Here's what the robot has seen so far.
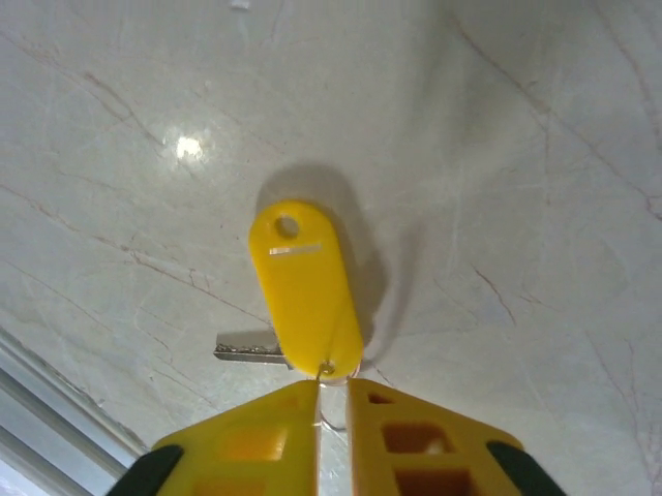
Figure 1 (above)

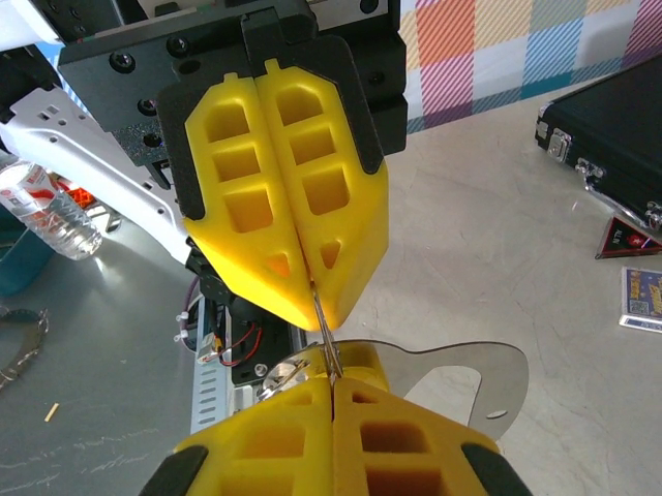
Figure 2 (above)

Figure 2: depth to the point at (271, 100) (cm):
10.1
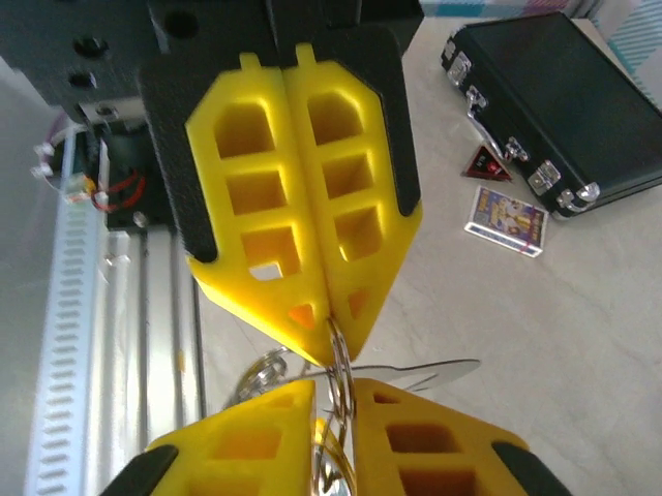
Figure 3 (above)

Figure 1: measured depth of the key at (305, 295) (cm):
9.8
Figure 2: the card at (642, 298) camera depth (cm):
37.9
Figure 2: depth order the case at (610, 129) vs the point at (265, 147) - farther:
case at (610, 129)
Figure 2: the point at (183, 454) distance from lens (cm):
6.2
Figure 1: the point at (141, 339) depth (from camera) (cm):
12.2
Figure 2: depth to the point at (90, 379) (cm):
49.3
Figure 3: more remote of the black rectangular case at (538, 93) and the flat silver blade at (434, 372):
black rectangular case
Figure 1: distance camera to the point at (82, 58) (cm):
8.8
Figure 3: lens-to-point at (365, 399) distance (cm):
7.9
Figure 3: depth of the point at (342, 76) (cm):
8.1
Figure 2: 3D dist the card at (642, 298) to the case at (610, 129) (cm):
20.3
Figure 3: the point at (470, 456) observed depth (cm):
6.0
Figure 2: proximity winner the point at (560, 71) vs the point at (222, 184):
point at (222, 184)
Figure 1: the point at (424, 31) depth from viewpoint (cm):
7.4
